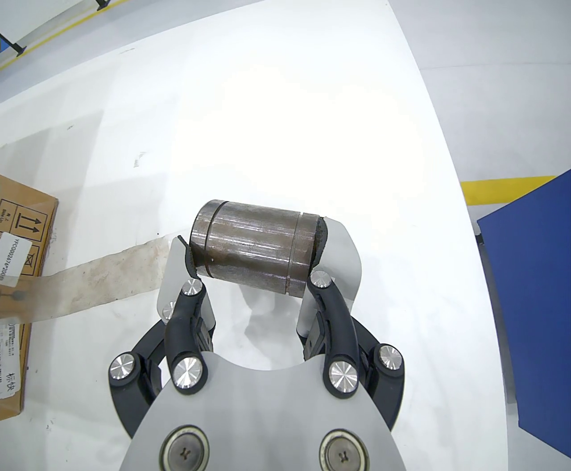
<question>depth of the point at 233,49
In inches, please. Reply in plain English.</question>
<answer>The point at 233,49 lies at roughly 9.9 inches from the camera.</answer>
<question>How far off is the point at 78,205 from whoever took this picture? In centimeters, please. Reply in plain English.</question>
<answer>The point at 78,205 lies at roughly 24.6 centimeters from the camera.</answer>
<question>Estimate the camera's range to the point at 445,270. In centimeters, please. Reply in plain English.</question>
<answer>Seen from the camera, the point at 445,270 lies at a depth of 14.5 centimeters.</answer>
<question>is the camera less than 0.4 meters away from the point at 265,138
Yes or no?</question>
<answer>yes</answer>
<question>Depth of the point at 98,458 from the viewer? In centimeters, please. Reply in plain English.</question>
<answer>Measured from the camera, the point at 98,458 is 16.8 centimeters away.</answer>
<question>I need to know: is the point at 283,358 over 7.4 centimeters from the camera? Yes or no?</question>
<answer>yes</answer>
